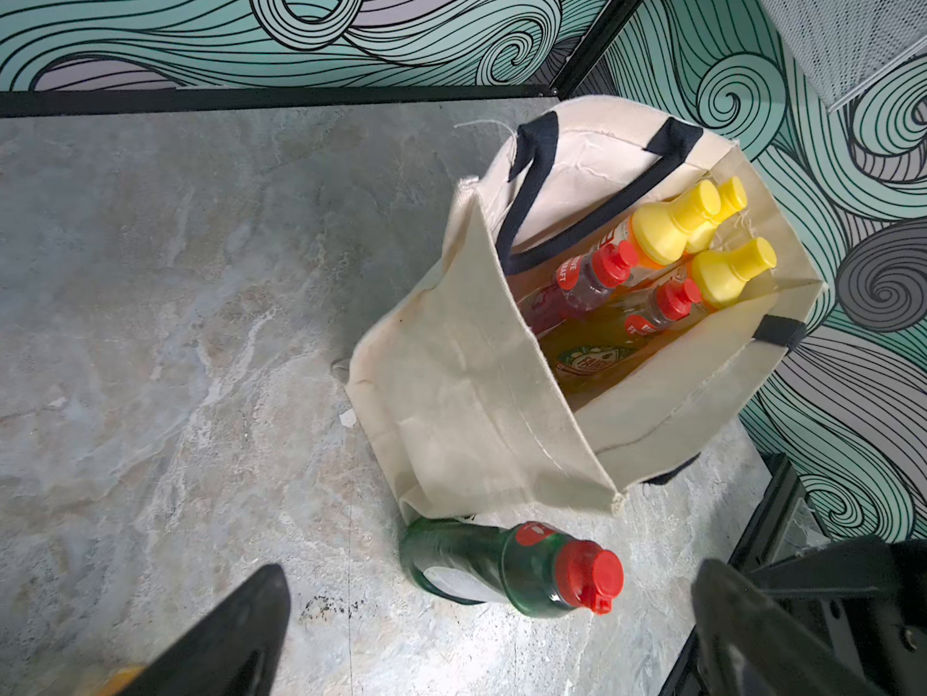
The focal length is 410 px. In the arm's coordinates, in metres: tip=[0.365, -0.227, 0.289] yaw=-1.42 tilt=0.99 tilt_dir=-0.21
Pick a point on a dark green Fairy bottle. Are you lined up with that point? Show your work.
Dark green Fairy bottle: at (527, 564)
Going straight down, the gripper lands at: (320, 552)
Gap right in the image: about 0.088 m
Gap up in the image: about -0.004 m
Image right, in the arm's axes = (cos(yaw), sin(yaw)) = (cos(-1.42), sin(-1.42)) = (0.150, -0.989)
Image up, in the arm's axes = (-sin(yaw), cos(yaw)) = (0.989, 0.150)
Move = gap right * image right + gap up * image up = 0.088 * (0.150, -0.989) + (-0.004) * (0.989, 0.150) = (0.009, -0.088) m
Goal = tip + move = (0.365, -0.227) + (0.009, -0.088) = (0.374, -0.315) m
Length of the move = sqrt(0.009^2 + (-0.088)^2) = 0.088 m
Lined up (within 0.02 m)? 0.088 >= 0.02, so no
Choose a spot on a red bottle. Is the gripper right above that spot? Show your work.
Red bottle: at (592, 274)
Going straight down, the gripper lands at: (320, 552)
Gap right in the image: about 0.146 m
Gap up in the image: about 0.185 m
Image right, in the arm's axes = (cos(yaw), sin(yaw)) = (cos(-1.42), sin(-1.42)) = (0.150, -0.989)
Image up, in the arm's axes = (-sin(yaw), cos(yaw)) = (0.989, 0.150)
Move = gap right * image right + gap up * image up = 0.146 * (0.150, -0.989) + 0.185 * (0.989, 0.150) = (0.205, -0.117) m
Goal = tip + move = (0.365, -0.227) + (0.205, -0.117) = (0.570, -0.344) m
Length of the move = sqrt(0.205^2 + (-0.117)^2) = 0.236 m
Lined up (within 0.02 m)? 0.236 >= 0.02, so no
